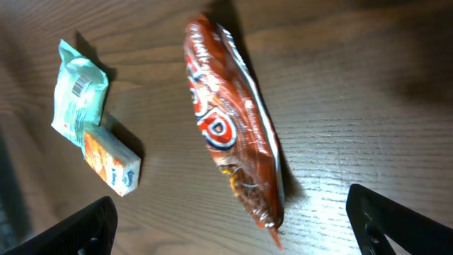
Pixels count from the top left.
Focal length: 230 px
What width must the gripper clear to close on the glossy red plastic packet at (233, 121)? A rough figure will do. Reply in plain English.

The width across the glossy red plastic packet at (233, 121) works out to 0.05 m.

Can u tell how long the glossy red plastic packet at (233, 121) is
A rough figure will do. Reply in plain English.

Measured along its longest side, the glossy red plastic packet at (233, 121) is about 0.15 m.

